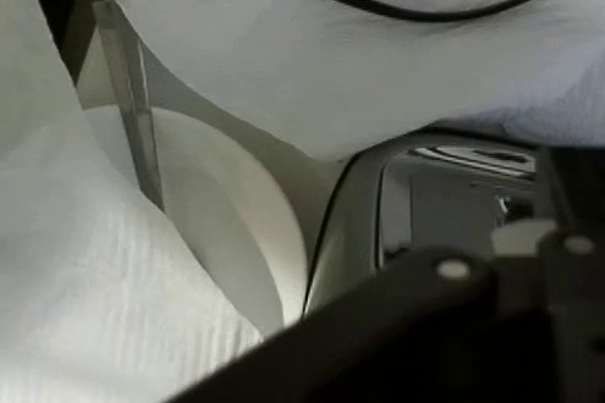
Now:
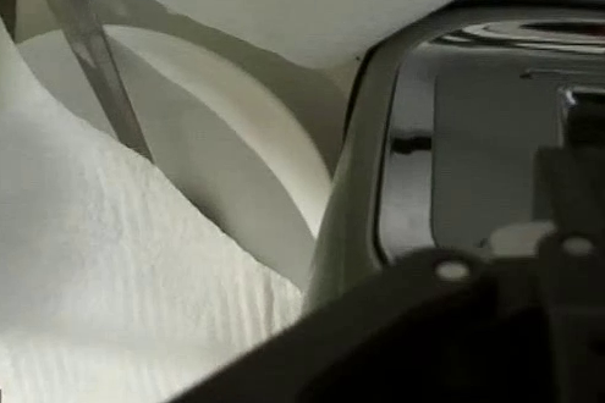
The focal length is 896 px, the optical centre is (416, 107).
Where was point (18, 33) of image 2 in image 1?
[83, 102]
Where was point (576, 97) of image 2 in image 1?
[506, 204]
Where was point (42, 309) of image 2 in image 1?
[38, 333]
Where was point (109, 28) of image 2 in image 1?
[156, 110]
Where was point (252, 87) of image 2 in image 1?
[256, 170]
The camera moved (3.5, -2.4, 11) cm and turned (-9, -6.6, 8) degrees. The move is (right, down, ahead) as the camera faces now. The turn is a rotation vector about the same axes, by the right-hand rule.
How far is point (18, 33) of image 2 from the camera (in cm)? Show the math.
Same point in image 1: (83, 102)
Lens distortion: small
Without the rotation = (83, 102) rotated by (9, 6.6, -8) degrees = (186, 1)
Disparity in x = 186 − 18 = 168 px
Pixels from centre = 186 − 416 = -230 px
Depth = (focal length × move right − pixels from centre × move ahead) / disparity = (896 × 3.5 − (-230) × 11) / 168 = (3136 − (-2530)) / 168 = 5666 / 168 = 33.7 cm
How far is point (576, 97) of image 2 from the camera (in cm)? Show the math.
Same point in image 1: (506, 204)
Lens distortion: small
Without the rotation = (506, 204) rotated by (9, 6.6, -8) degrees = (614, 43)
Disparity in y = 43 − 97 = -54 px
Pixels from centre = 43 − 107 = -64 px
Depth = (focal length × move down − pixels from centre × move ahead) / disparity = (896 × (-2.4) − (-64) × 11) / (-54) = (-2150.4 − (-704)) / (-54) = -1446.4 / (-54) = 26.8 cm
